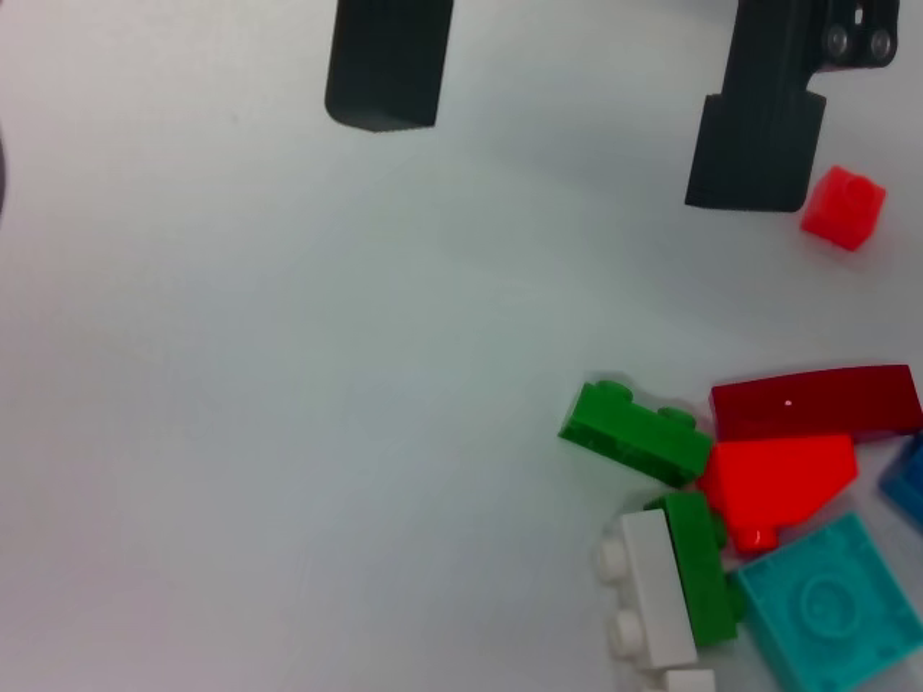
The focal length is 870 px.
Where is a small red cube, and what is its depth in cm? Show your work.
Pixel: (841, 208)
Edges: (829, 243), (859, 176)
Size in the image = √((859 - 829)² + (243 - 176)²) = 73 px
True size ≈ 1.8 cm
Distance = focal length · true size / size in the image = 870 · 1.8 / 73 = 21.5 cm
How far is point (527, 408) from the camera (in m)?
0.208
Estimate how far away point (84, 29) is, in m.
0.233
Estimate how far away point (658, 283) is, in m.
0.223
